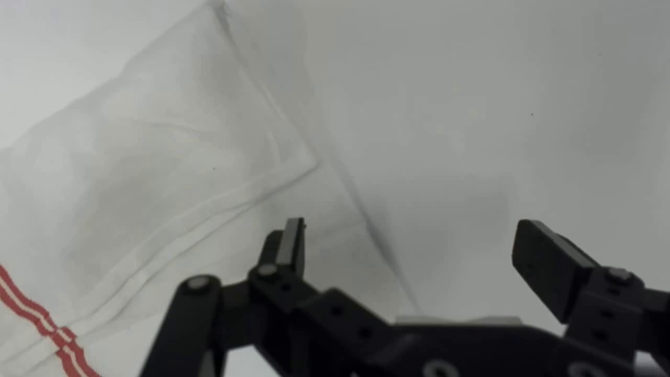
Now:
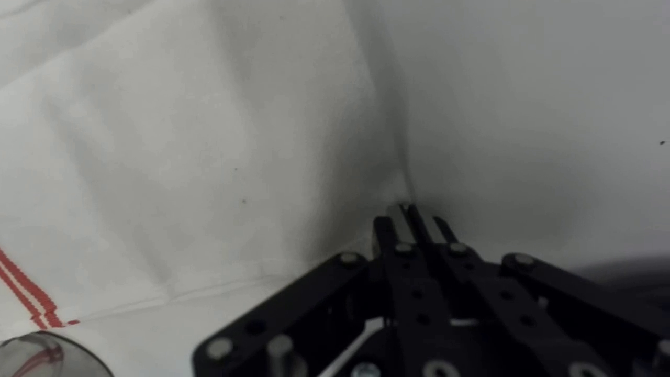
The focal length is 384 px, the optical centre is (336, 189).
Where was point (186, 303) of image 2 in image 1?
out of view
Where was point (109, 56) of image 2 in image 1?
hidden
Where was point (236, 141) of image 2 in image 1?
hidden
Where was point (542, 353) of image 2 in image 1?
on the gripper
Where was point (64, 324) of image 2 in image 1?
out of view
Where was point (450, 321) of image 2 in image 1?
on the gripper
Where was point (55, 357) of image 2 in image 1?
out of view
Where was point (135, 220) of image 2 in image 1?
out of view
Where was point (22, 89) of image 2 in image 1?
hidden
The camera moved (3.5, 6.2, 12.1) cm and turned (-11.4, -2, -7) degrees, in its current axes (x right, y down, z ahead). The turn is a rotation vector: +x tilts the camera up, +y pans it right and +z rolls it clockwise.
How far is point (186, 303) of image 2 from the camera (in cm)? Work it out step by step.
Match in image 1: out of view, so can't triangulate
Depth ≈ 23.0 cm
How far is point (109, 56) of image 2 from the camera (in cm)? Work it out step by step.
Match in image 1: hidden, so can't triangulate
Depth ≈ 15.6 cm
